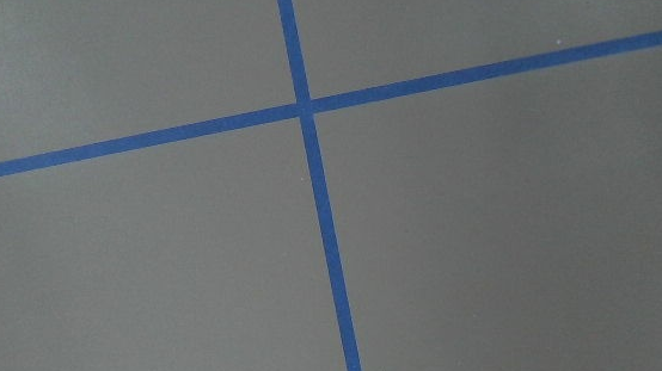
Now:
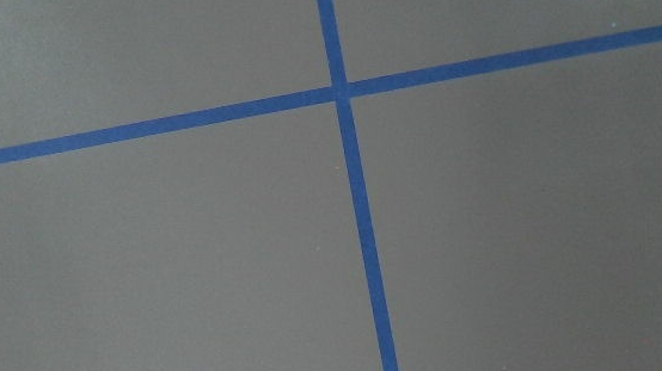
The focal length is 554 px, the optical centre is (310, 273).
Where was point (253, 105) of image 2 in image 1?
[223, 121]
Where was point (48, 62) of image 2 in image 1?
[32, 83]
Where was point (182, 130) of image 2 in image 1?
[156, 145]
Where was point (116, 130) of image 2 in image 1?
[95, 146]
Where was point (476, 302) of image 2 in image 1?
[433, 303]
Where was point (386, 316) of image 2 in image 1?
[349, 318]
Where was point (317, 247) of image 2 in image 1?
[283, 253]
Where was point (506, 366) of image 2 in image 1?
[462, 364]
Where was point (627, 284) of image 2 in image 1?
[576, 285]
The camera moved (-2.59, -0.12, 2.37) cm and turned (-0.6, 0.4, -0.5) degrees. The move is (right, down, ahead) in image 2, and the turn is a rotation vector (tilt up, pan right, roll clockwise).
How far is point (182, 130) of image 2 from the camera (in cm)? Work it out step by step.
Same point in image 1: (156, 145)
Lens distortion: small
With the camera's turn undone = (156, 145) rotated by (0.6, -0.4, 0.5) degrees = (153, 137)
Disparity in x = 153 − 182 = -29 px
Pixels from centre = 153 − 310 = -157 px
Depth = (focal length × move right − pixels from centre × move ahead) ÷ disparity = (554 × (-2.59) − (-157) × 2.37) ÷ (-29) = (-1434.86 − (-372.09)) ÷ (-29) = -1062.77 ÷ (-29) = 36.6 cm
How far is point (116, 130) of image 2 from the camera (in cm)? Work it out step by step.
Same point in image 1: (95, 146)
Lens distortion: small
With the camera's turn undone = (95, 146) rotated by (0.6, -0.4, 0.5) degrees = (91, 138)
Disparity in x = 91 − 116 = -25 px
Pixels from centre = 91 − 310 = -219 px
Depth = (focal length × move right − pixels from centre × move ahead) ÷ disparity = (554 × (-2.59) − (-219) × 2.37) ÷ (-25) = (-1434.86 − (-519.03)) ÷ (-25) = -915.83 ÷ (-25) = 36.6 cm
